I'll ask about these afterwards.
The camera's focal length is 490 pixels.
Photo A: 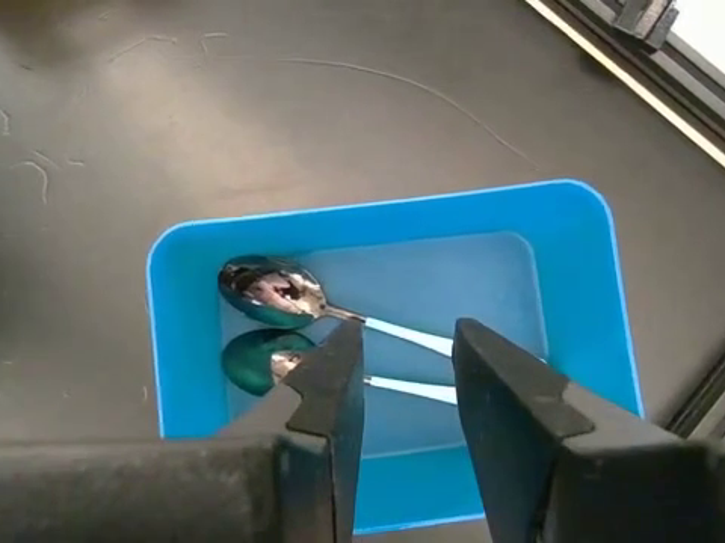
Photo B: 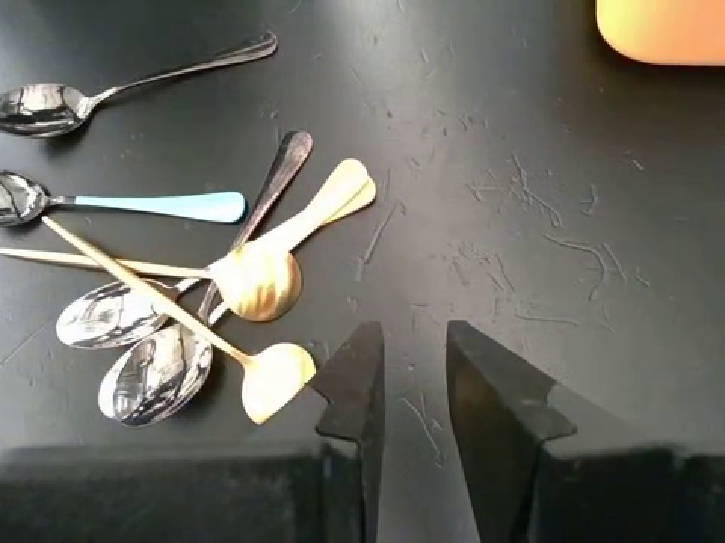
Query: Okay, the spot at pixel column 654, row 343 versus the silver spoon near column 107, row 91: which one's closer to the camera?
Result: I'd say the spot at pixel column 654, row 343.
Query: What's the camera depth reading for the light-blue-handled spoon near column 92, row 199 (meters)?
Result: Estimated at 0.29 m.
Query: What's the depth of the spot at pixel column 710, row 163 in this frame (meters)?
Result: Around 0.26 m.
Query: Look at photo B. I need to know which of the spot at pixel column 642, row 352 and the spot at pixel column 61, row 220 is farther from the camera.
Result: Probably the spot at pixel column 61, row 220.
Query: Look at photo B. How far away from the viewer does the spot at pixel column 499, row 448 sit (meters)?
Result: Estimated at 0.07 m.
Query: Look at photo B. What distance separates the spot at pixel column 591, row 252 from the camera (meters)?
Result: Estimated at 0.25 m.
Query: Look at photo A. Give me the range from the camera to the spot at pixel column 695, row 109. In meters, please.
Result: I'd estimate 0.27 m.
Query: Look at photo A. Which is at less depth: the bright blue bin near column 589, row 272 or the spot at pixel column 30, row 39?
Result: Should be the bright blue bin near column 589, row 272.
